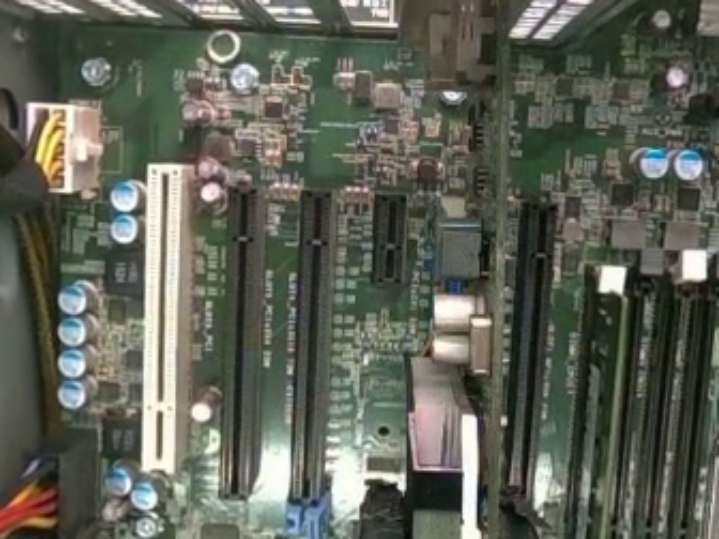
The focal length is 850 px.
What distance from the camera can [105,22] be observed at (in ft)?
0.769

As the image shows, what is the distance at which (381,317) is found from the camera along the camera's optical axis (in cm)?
24.1

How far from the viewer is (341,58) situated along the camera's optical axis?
23.3 cm

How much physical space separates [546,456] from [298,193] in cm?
10.4

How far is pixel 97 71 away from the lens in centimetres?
23.8

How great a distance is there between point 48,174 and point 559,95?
13.6cm

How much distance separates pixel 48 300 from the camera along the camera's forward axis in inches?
9.57

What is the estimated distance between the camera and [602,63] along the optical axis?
228 millimetres

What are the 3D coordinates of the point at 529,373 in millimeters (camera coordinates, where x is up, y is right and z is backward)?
(-29, 49, -239)

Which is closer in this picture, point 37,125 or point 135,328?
point 37,125

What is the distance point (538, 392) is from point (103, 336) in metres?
0.125

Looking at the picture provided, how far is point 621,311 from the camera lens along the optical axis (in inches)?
9.03

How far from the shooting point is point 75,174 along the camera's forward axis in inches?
8.86

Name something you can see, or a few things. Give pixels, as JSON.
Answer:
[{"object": "gpu", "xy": [446, 484]}]

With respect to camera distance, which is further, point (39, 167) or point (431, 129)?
point (431, 129)

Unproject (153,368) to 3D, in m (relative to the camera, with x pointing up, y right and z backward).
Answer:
(-0.027, -0.056, -0.236)

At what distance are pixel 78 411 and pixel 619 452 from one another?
15.7 cm
